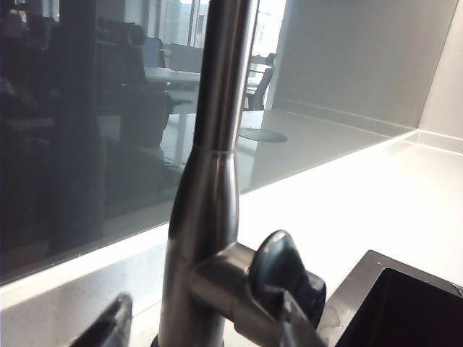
Q1. Is the tall steel faucet still farther away than 4.3 inches along the line the tool tip is pointing?
A1. no

Q2. Does the extended centerline of the gripper come within 1 inch of the tall steel faucet?
A2. no

